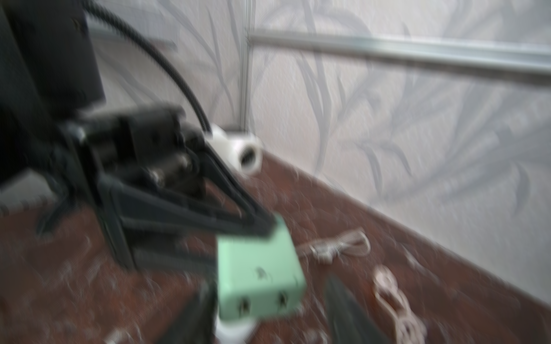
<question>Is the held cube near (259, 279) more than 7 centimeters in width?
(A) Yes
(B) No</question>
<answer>(B) No</answer>
